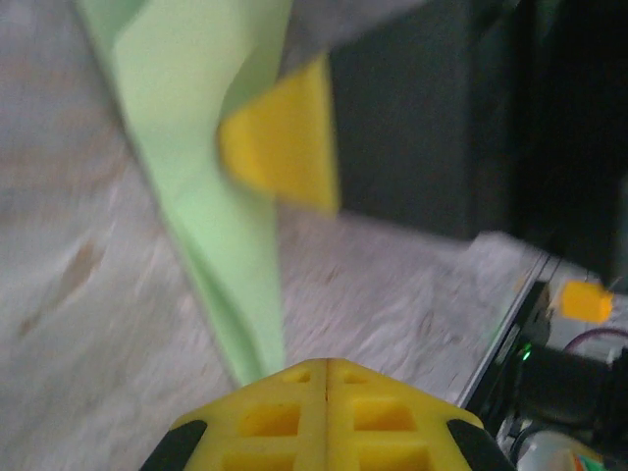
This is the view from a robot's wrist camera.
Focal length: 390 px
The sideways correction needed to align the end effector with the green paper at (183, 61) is 37 mm left.
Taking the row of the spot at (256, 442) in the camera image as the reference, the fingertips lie above it.
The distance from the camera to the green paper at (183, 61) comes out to 99 mm.
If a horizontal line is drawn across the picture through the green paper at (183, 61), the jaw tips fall below it.
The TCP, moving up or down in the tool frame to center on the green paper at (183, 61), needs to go 70 mm up.
